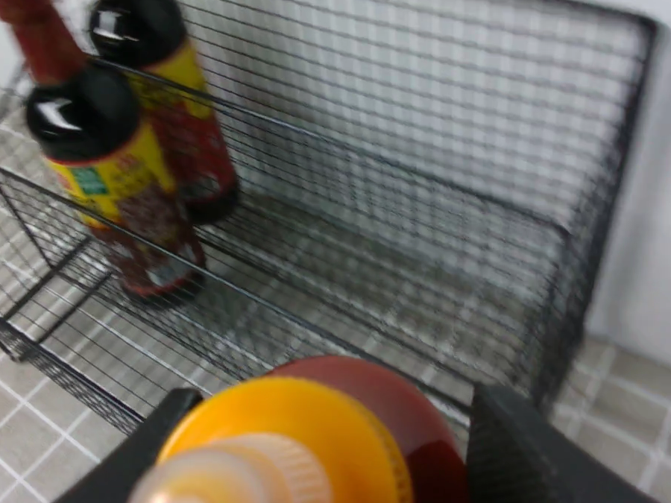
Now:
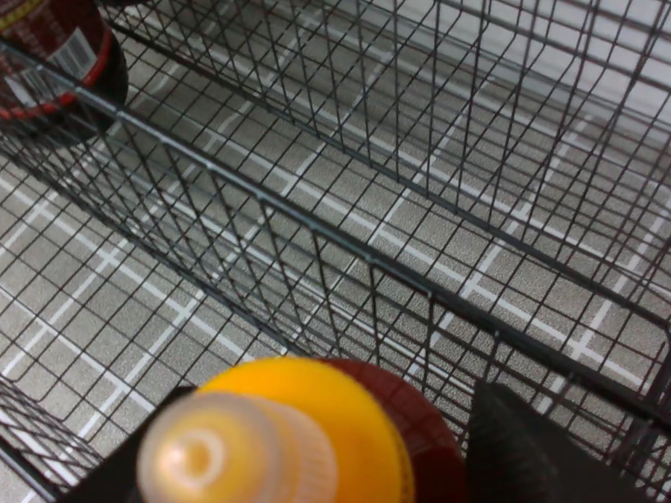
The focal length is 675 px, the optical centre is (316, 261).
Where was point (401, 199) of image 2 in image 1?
[373, 339]
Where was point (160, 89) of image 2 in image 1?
[225, 273]
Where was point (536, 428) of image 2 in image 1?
on the gripper
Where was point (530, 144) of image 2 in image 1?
[447, 307]
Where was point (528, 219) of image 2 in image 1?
[450, 353]
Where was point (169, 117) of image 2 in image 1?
[231, 288]
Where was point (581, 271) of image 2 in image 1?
[476, 381]
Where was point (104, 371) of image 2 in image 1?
hidden
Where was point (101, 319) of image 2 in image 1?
hidden
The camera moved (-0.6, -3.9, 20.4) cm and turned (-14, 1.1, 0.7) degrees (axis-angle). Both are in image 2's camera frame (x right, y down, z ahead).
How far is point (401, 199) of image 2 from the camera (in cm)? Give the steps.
Same point in image 1: (373, 339)
Lens distortion: small
Corrected for the turn = (373, 339) rotated by (14, -1.1, -0.7) degrees = (360, 173)
Shift in x = 360 - 401 = -41 px
Pixels from centre = 360 - 316 = 44 px
Depth = (focal length × move right - pixels from centre × move ahead) / shift = (675 × (-0.6) - 44 × 20.4) / (-41) = (-405 - 897.6) / (-41) = -1302.6 / (-41) = 31.8 cm
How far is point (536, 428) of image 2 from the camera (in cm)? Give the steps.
Same point in image 1: it moves with the camera, so can't triangulate
Estimated depth ≈ 9.6 cm
